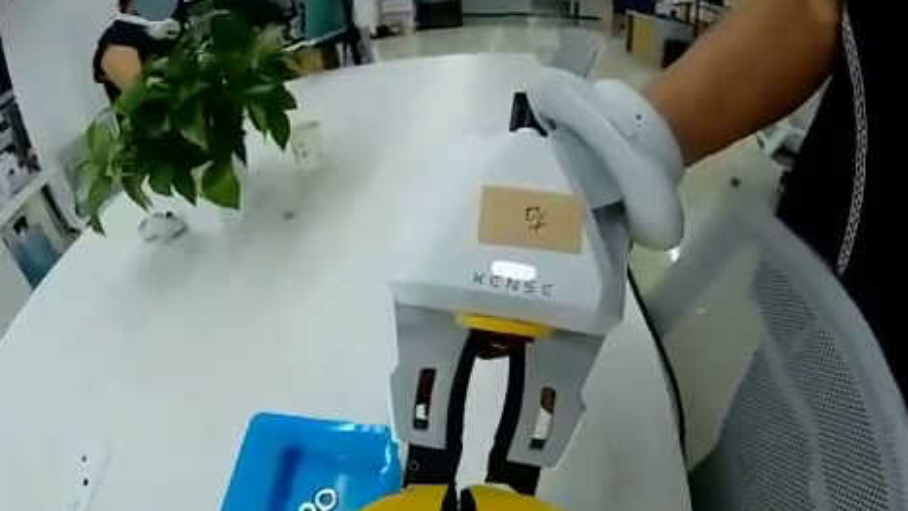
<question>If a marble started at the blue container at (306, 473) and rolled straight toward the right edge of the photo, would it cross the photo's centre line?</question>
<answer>yes</answer>
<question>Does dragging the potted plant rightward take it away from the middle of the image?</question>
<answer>no</answer>
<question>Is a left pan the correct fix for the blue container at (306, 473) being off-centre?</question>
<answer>yes</answer>
